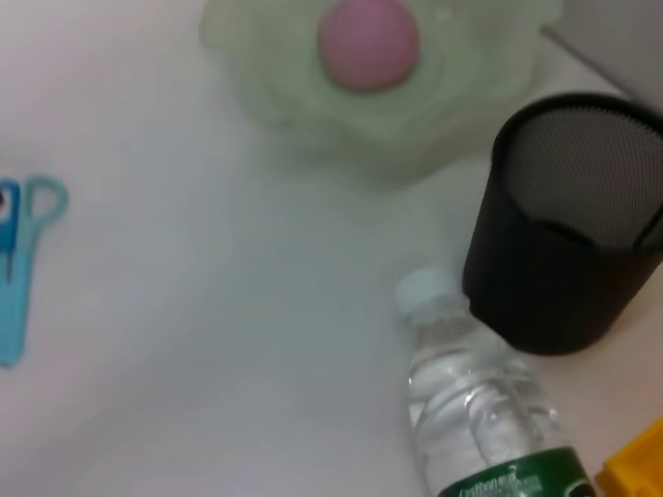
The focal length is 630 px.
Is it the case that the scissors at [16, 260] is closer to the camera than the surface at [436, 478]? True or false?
False
